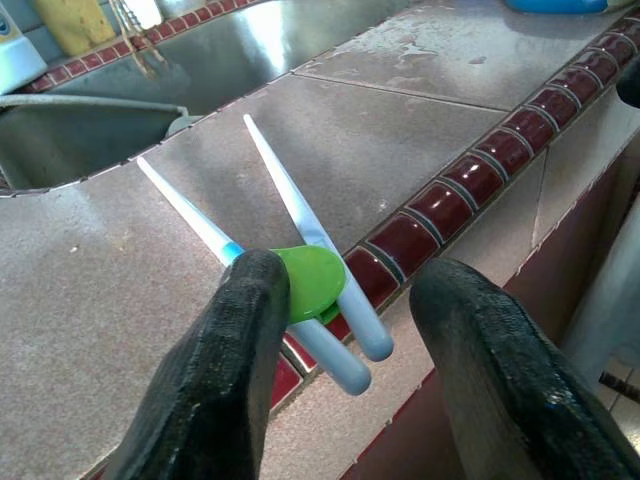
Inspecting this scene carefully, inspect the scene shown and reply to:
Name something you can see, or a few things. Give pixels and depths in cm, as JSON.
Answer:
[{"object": "green clip", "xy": [315, 281], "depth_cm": 11.0}]

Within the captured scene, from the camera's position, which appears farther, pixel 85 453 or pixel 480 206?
pixel 480 206

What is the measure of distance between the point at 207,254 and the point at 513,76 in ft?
0.511

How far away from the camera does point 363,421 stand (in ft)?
0.454

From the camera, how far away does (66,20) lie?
46.1 cm

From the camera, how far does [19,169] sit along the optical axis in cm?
39.2

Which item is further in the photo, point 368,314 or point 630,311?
point 630,311

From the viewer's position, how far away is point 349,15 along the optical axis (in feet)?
1.547

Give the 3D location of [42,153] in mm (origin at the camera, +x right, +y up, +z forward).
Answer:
(-293, 91, 426)

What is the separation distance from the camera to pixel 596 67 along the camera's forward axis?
0.584 ft

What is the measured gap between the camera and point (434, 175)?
14.2 cm

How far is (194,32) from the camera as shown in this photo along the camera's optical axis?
1.674ft

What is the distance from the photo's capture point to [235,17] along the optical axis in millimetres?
533

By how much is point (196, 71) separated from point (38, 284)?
44.9 cm

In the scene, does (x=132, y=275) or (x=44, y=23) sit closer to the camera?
(x=132, y=275)

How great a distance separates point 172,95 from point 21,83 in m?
0.156

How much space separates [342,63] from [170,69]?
346 mm

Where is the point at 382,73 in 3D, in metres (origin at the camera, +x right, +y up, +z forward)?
(0.034, 0.090, 0.218)
